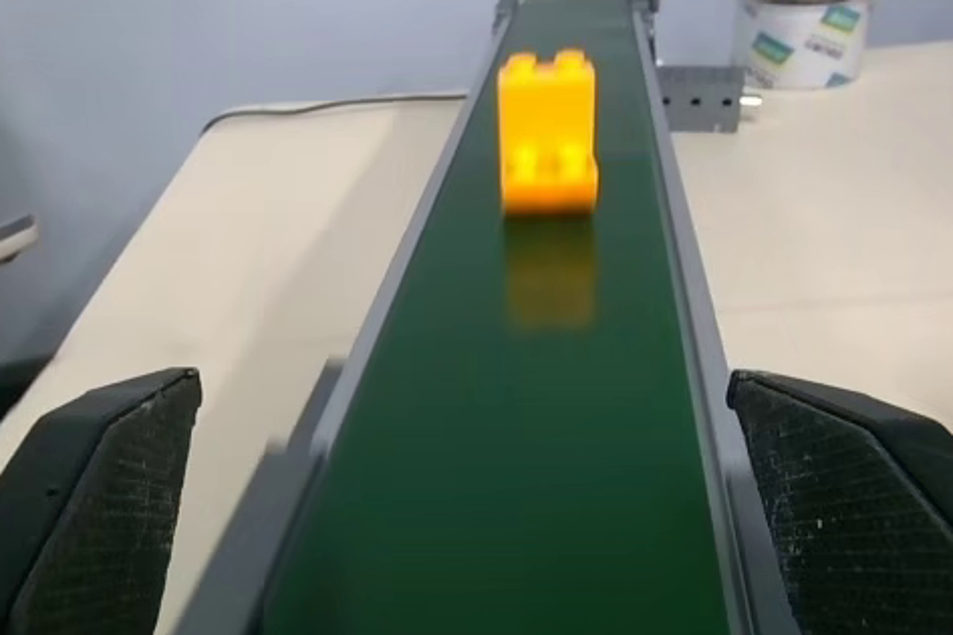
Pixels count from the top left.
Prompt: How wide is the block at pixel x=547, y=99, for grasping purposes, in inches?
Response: 1.1 inches

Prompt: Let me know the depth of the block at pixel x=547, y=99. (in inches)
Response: 9.5 inches

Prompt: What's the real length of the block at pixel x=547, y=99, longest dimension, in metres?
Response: 0.047 metres

